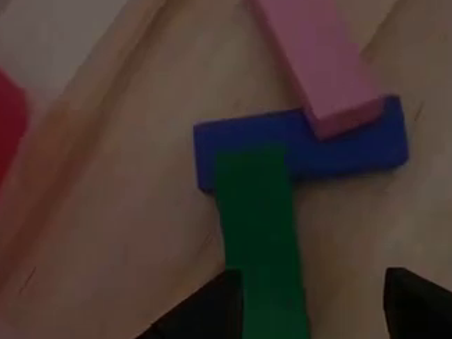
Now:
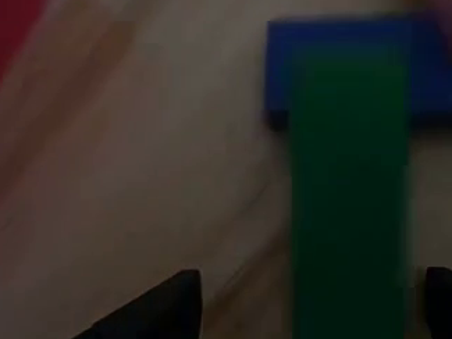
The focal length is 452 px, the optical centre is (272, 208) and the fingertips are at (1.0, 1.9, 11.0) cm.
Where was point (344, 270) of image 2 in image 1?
[263, 286]
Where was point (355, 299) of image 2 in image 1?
[272, 304]
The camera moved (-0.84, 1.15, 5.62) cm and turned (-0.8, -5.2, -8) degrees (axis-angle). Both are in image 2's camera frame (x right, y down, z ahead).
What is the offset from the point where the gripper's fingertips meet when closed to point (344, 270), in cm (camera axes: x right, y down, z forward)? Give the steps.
Same point in image 1: (263, 286)
Lens distortion: small
Without the rotation = (263, 286) rotated by (0.8, 5.2, 8) degrees = (294, 280)
Disparity in x = 294 - 344 = -50 px
Pixels from centre = 294 - 272 = 22 px
Depth = (focal length * move right - pixels from centre * move ahead) / disparity = (452 * (-0.84) - 22 * 5.62) / (-50) = (-379.68 - 123.64) / (-50) = -503.32 / (-50) = 10.1 cm
Right of the camera = (x - centre x) * depth / focal length = (344 - 272) * 10.1 / 452 = 1.6 cm
Down from the camera = (y - centre y) * depth / focal length = (270 - 208) * 10.1 / 452 = 1.4 cm
Offset = (right, down, depth) - fingertips = (1.6, 1.4, 10.1) - (1.0, 1.9, 11.0) = (0.6, -0.5, -0.9) cm
Between the fingers? yes
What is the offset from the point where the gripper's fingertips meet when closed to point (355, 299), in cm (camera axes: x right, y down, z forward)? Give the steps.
Same point in image 1: (272, 304)
Lens distortion: small
Without the rotation = (272, 304) rotated by (0.8, 5.2, 8) degrees = (300, 300)
Disparity in x = 300 - 355 = -55 px
Pixels from centre = 300 - 272 = 28 px
Depth = (focal length * move right - pixels from centre * move ahead) / disparity = (452 * (-0.84) - 28 * 5.62) / (-55) = (-379.68 - 157.36) / (-55) = -537.04 / (-55) = 9.8 cm
Right of the camera = (x - centre x) * depth / focal length = (355 - 272) * 9.8 / 452 = 1.8 cm
Down from the camera = (y - centre y) * depth / focal length = (299 - 208) * 9.8 / 452 = 2.0 cm
Offset = (right, down, depth) - fingertips = (1.8, 2.0, 9.8) - (1.0, 1.9, 11.0) = (0.8, 0.1, -1.2) cm
Between the fingers? yes
